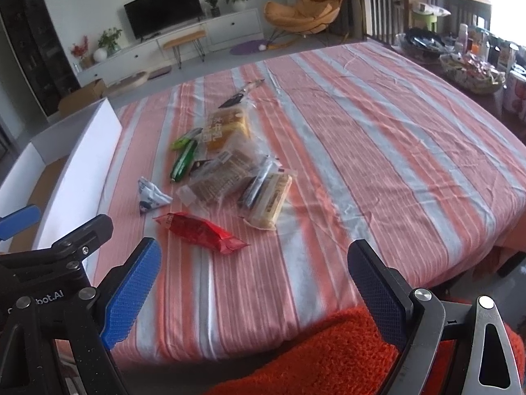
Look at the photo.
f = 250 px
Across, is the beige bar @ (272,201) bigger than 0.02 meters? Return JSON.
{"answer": true}
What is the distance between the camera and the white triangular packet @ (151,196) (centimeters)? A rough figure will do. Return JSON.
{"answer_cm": 35}
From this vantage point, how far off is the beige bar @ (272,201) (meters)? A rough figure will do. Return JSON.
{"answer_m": 0.32}
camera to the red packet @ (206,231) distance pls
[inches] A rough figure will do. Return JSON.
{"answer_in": 11}
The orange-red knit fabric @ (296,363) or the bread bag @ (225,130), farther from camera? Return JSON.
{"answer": "bread bag"}
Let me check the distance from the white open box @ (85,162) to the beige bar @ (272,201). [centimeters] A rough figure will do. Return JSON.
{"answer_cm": 35}
